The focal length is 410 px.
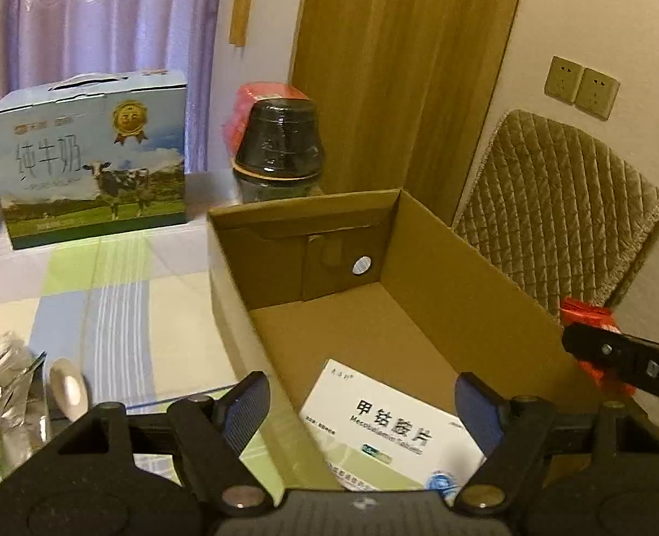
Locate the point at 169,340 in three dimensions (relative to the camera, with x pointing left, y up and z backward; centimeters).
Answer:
(16.5, -7.3, -39.4)

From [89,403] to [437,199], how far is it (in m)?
0.903

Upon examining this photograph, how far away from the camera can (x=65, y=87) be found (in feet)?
1.375

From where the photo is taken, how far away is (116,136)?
17.50 inches

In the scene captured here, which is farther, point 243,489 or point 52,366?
point 52,366

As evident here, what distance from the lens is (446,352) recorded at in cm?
41.6

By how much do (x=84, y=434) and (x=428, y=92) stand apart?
2.870 ft

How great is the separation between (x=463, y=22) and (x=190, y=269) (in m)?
0.725

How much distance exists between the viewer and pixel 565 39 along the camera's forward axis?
2.150ft

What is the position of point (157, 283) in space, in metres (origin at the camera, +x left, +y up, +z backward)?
(0.206, -0.017, -0.459)

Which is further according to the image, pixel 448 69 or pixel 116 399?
pixel 448 69

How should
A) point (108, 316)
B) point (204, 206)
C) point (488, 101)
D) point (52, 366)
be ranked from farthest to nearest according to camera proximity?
point (488, 101) → point (204, 206) → point (108, 316) → point (52, 366)

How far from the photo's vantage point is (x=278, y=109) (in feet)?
1.604

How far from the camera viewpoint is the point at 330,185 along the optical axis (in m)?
0.844

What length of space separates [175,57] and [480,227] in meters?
1.127

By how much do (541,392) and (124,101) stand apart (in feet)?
1.782

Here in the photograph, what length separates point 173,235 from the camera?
1.768ft

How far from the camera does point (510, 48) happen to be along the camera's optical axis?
79.2cm

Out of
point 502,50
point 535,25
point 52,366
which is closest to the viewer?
point 52,366

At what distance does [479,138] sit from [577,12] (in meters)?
0.414

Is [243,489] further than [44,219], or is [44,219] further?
[44,219]

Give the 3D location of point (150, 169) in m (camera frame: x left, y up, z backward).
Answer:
(0.237, 0.129, -0.492)

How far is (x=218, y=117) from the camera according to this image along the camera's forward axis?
1.215 metres
